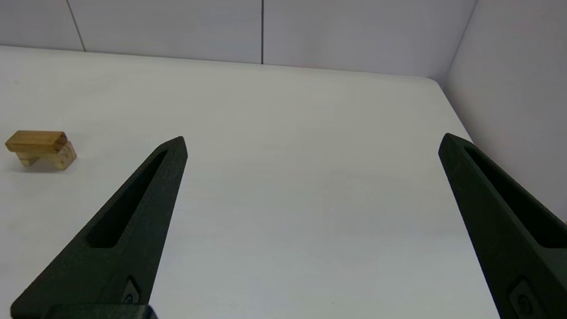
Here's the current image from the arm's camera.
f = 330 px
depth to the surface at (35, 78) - 61 centimeters
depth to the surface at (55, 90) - 58 centimeters
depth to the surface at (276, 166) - 44 centimeters
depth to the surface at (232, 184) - 41 centimeters
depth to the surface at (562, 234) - 8 centimeters
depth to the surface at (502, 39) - 50 centimeters
